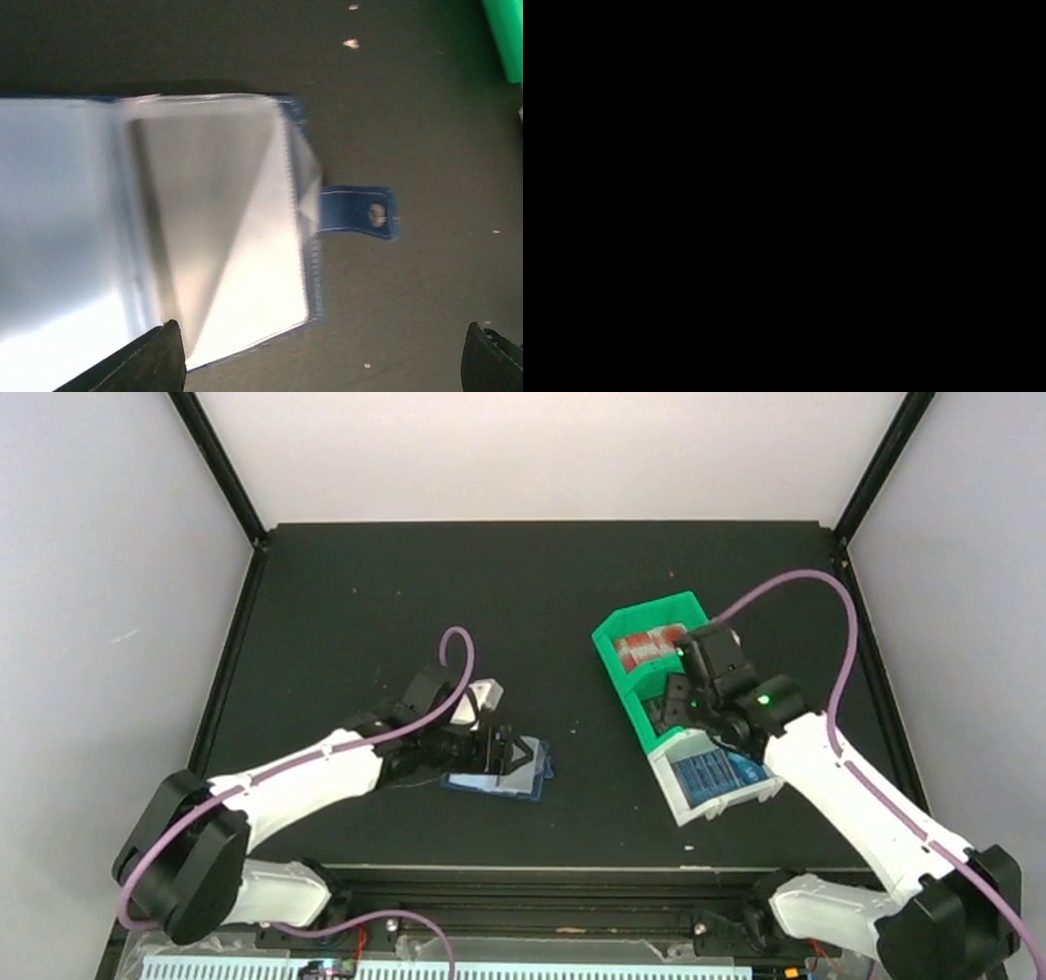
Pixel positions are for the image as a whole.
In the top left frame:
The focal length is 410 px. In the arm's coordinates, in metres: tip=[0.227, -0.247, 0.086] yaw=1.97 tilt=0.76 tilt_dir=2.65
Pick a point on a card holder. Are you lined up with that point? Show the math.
Card holder: pixel (143, 236)
Spot straight below the gripper: (217, 298)
Offset right in the image ≈ -0.026 m
Offset up in the image ≈ 0.024 m
Image right, in the arm's axes = (cos(yaw), sin(yaw)) = (cos(1.97), sin(1.97)) = (-0.389, 0.921)
Image up, in the arm's axes = (-sin(yaw), cos(yaw)) = (-0.921, -0.389)
Move = offset right × image right + offset up × image up = -0.026 × (-0.389, 0.921) + 0.024 × (-0.921, -0.389) = (-0.012, -0.033) m
New position = tip + move = (0.227, -0.247) + (-0.012, -0.033) = (0.215, -0.280) m
Distance to move = √((-0.012)² + (-0.033)²) = 0.035 m
Lined up (within 0.02 m)? 0.035 ≥ 0.02, so no
